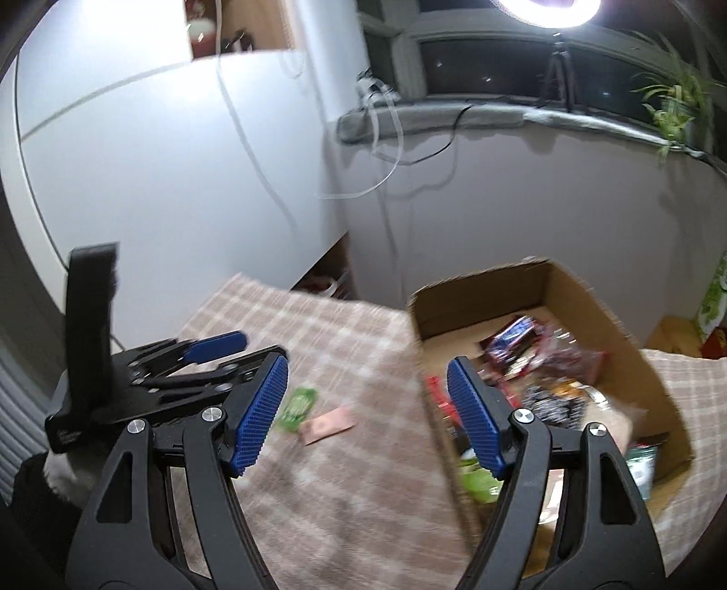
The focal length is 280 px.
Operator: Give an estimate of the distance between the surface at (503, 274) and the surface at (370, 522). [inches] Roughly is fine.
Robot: 10
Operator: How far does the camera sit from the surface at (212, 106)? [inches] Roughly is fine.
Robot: 14
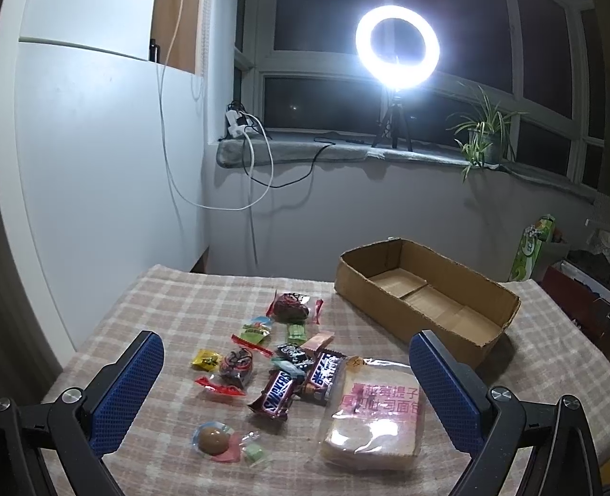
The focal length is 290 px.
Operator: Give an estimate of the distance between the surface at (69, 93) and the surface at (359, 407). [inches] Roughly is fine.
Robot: 19
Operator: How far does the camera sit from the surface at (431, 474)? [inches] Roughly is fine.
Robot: 7
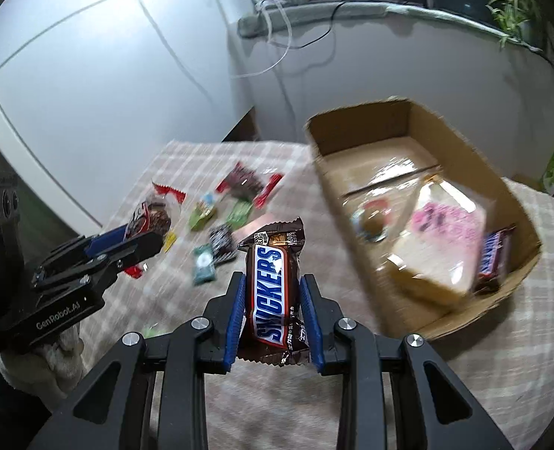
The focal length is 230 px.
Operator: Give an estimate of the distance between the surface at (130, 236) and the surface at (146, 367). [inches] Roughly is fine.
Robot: 5
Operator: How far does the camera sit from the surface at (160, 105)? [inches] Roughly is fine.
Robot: 16
